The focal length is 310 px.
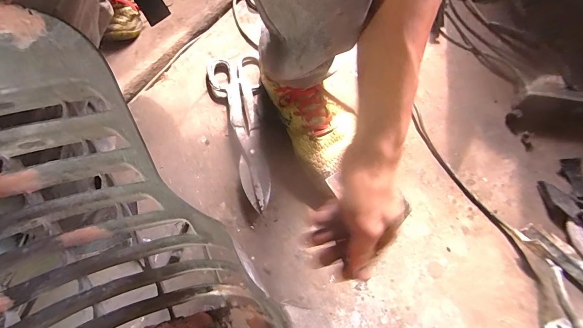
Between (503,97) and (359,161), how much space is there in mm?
427

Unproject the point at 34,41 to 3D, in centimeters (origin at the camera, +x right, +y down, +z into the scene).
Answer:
(-16.1, -7.7, 19.1)

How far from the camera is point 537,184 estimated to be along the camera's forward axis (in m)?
0.463

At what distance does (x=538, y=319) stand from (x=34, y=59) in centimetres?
57.9

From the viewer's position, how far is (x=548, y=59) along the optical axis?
58.3 centimetres

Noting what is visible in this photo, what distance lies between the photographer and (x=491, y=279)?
0.409 m

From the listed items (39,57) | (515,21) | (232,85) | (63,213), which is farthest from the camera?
(515,21)

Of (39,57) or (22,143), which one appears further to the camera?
(22,143)

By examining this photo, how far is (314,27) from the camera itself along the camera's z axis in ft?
0.834

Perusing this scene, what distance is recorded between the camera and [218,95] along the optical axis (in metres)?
0.527

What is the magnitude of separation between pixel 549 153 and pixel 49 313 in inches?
26.79

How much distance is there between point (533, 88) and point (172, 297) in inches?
24.30

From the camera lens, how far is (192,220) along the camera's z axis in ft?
0.852

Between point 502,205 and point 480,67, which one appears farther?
point 480,67

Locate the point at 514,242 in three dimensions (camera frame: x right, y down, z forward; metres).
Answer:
(0.312, 0.110, 0.427)

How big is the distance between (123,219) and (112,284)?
7.0 centimetres

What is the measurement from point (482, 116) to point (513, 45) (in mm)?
194

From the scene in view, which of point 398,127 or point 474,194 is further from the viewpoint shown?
point 474,194

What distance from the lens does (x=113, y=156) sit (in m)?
0.230

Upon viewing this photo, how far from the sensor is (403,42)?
0.775 feet

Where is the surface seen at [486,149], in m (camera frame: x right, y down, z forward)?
(0.316, -0.024, 0.496)

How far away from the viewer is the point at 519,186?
466 mm

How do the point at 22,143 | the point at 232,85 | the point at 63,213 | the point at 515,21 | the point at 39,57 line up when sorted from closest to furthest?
the point at 39,57 < the point at 22,143 < the point at 63,213 < the point at 232,85 < the point at 515,21
